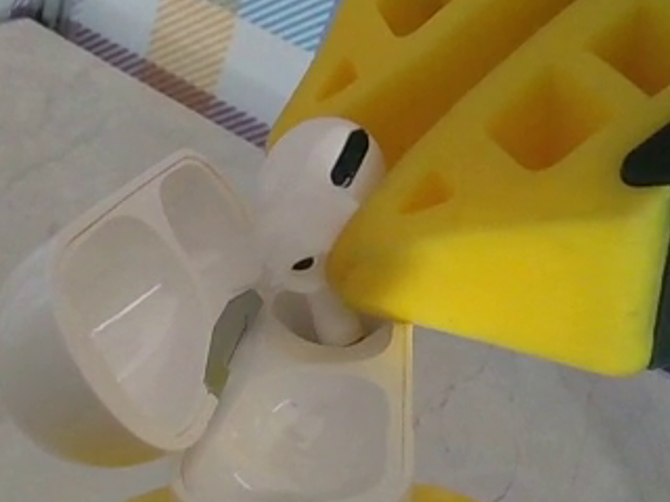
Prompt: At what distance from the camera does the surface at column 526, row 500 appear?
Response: The surface at column 526, row 500 sits about 20.1 in away.

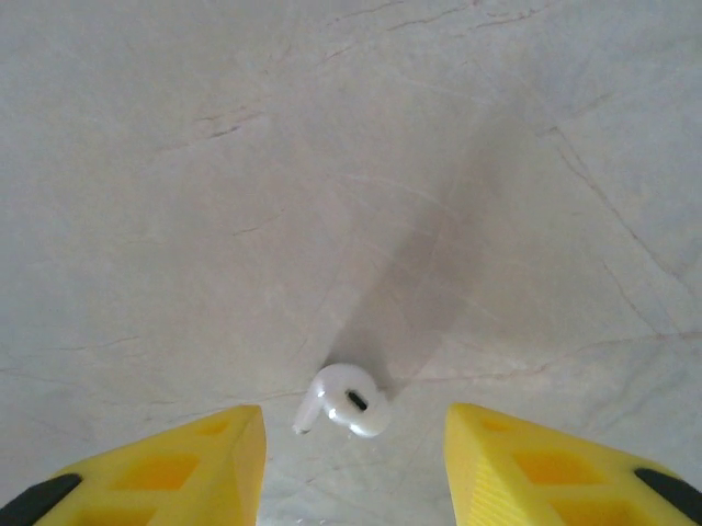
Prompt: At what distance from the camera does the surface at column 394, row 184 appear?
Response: The surface at column 394, row 184 sits about 4.2 in away.

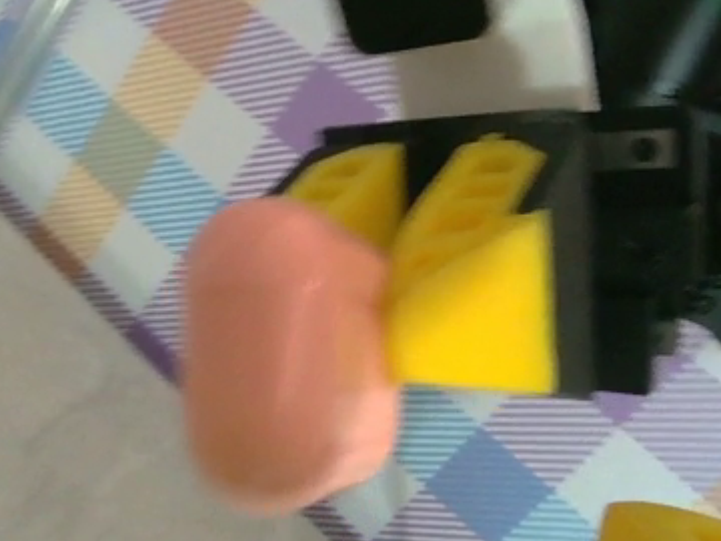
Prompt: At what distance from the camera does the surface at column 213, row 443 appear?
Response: The surface at column 213, row 443 sits about 4.1 in away.

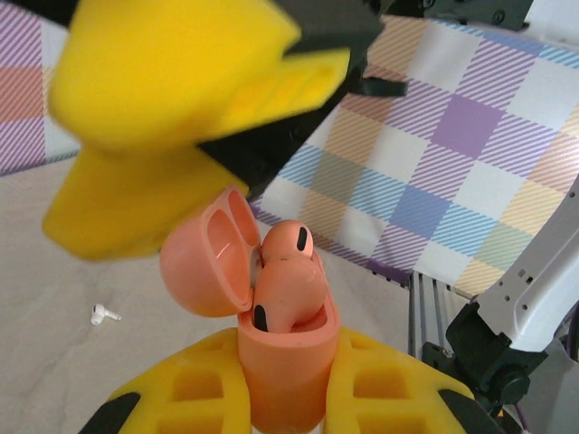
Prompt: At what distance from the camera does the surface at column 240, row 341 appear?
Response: The surface at column 240, row 341 sits about 2.7 in away.

